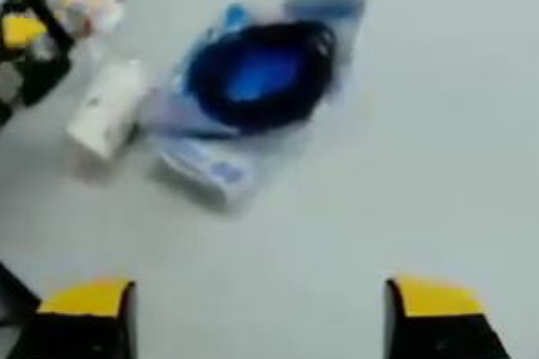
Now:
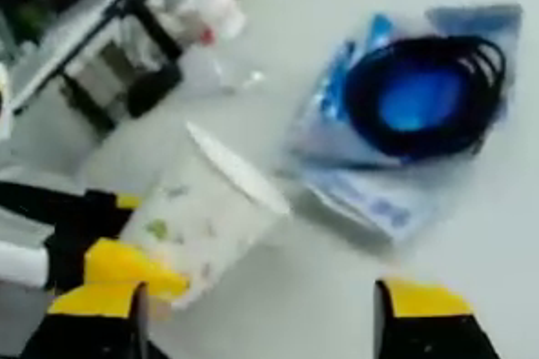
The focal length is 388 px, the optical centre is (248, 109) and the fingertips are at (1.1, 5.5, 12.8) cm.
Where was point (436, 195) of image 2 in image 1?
[266, 161]
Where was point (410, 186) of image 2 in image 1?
[245, 153]
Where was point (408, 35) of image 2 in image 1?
[258, 22]
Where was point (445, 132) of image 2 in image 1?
[279, 105]
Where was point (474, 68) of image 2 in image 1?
[312, 50]
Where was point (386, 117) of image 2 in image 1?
[230, 93]
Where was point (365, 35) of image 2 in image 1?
[222, 23]
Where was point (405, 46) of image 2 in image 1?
[253, 32]
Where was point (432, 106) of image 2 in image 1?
[270, 83]
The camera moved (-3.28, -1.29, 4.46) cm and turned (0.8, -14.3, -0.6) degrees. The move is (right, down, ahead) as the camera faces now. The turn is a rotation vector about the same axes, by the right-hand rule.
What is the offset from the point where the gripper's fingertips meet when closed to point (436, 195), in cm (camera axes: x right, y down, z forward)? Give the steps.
In image 1: (266, 161)
Lens distortion: too large to triangulate
Depth ≈ 19.9 cm
Right of the camera ≈ 10.7 cm
Down from the camera ≈ 4.9 cm
Offset = (right, down, depth) - fingertips = (10.7, 4.9, 19.9) - (1.1, 5.5, 12.8) = (9.6, -0.6, 7.1) cm
Between the fingers? no
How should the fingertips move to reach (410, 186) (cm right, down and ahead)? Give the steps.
In image 1: (245, 153)
Lens distortion: too large to triangulate
Depth ≈ 21.5 cm
Right of the camera ≈ 9.7 cm
Down from the camera ≈ 4.6 cm
Offset = (right, down, depth) - fingertips = (9.7, 4.6, 21.5) - (1.1, 5.5, 12.8) = (8.6, -0.9, 8.7) cm
Between the fingers? no
